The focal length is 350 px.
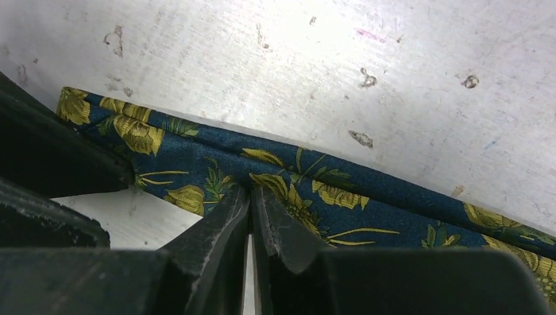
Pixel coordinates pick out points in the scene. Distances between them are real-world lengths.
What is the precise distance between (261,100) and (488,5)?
3.62 inches

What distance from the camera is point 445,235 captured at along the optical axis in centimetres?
13.2

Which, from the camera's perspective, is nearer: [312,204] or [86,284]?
[86,284]

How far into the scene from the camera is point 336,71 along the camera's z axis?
0.142 metres

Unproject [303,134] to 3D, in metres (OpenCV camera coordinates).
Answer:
(0.010, -0.010, 0.148)

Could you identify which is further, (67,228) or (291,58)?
(291,58)

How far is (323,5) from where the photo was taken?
0.139 metres

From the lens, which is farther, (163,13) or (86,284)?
(163,13)

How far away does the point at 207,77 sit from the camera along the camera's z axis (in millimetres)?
152

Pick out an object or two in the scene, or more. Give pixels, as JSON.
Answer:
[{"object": "navy tie", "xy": [367, 189]}]

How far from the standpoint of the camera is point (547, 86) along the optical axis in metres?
0.129

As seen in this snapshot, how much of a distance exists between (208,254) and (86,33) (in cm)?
14.2

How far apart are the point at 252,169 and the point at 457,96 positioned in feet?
0.276

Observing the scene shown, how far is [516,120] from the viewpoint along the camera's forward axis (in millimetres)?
133

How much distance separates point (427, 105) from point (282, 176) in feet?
0.207

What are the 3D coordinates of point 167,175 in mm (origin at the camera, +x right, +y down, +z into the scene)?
(-50, 8, 153)

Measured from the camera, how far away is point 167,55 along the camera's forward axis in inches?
6.07

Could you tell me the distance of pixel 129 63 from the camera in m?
0.158
